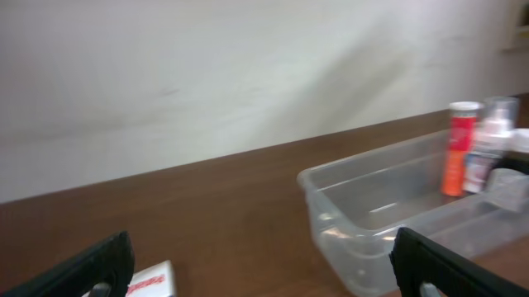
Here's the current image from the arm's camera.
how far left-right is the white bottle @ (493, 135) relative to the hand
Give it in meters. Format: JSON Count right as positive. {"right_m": 0.308}
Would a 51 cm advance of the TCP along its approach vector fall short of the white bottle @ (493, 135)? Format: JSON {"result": false}
